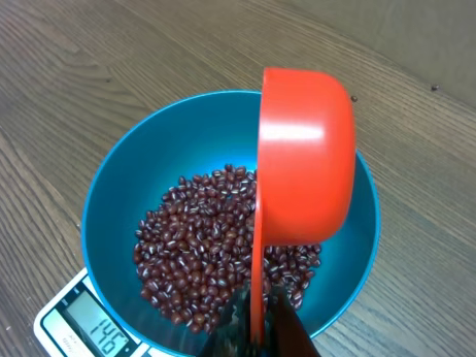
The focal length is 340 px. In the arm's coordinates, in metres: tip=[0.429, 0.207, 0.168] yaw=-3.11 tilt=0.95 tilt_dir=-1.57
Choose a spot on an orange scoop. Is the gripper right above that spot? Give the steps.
Orange scoop: at (305, 171)
Going straight down, the gripper lands at: (255, 348)
Offset right in the image: about 0.009 m
Offset up in the image: about 0.033 m
Image right, in the arm's axes = (cos(yaw), sin(yaw)) = (cos(-3.11), sin(-3.11)) = (-1.000, -0.032)
Image up, in the arm's axes = (-sin(yaw), cos(yaw)) = (0.032, -1.000)
Move = offset right * image right + offset up * image up = 0.009 * (-1.000, -0.032) + 0.033 * (0.032, -1.000) = (-0.008, -0.033) m
Target = tip + move = (0.429, 0.207) + (-0.008, -0.033) = (0.421, 0.174) m
Length of the move = sqrt((-0.008)^2 + (-0.033)^2) = 0.034 m
Lined up (within 0.02 m)? 0.034 >= 0.02, so no
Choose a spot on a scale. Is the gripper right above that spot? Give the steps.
Scale: at (88, 344)
Going straight down, the gripper lands at: (255, 348)
Offset right in the image: about -0.116 m
Offset up in the image: about 0.000 m
Image right, in the arm's axes = (cos(yaw), sin(yaw)) = (cos(-3.11), sin(-3.11)) = (-1.000, -0.032)
Image up, in the arm's axes = (-sin(yaw), cos(yaw)) = (0.032, -1.000)
Move = offset right * image right + offset up * image up = -0.116 * (-1.000, -0.032) + 0.000 * (0.032, -1.000) = (0.116, 0.004) m
Target = tip + move = (0.429, 0.207) + (0.116, 0.004) = (0.545, 0.211) m
Length of the move = sqrt(0.116^2 + 0.004^2) = 0.116 m
Lined up (within 0.02 m)? 0.116 >= 0.02, so no
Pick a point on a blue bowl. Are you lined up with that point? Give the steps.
Blue bowl: at (198, 135)
Going straight down, the gripper lands at: (255, 348)
Offset right in the image: about -0.048 m
Offset up in the image: about 0.137 m
Image right, in the arm's axes = (cos(yaw), sin(yaw)) = (cos(-3.11), sin(-3.11)) = (-1.000, -0.032)
Image up, in the arm's axes = (-sin(yaw), cos(yaw)) = (0.032, -1.000)
Move = offset right * image right + offset up * image up = -0.048 * (-1.000, -0.032) + 0.137 * (0.032, -1.000) = (0.052, -0.135) m
Target = tip + move = (0.429, 0.207) + (0.052, -0.135) = (0.481, 0.072) m
Length of the move = sqrt(0.052^2 + (-0.135)^2) = 0.145 m
Lined up (within 0.02 m)? 0.145 >= 0.02, so no
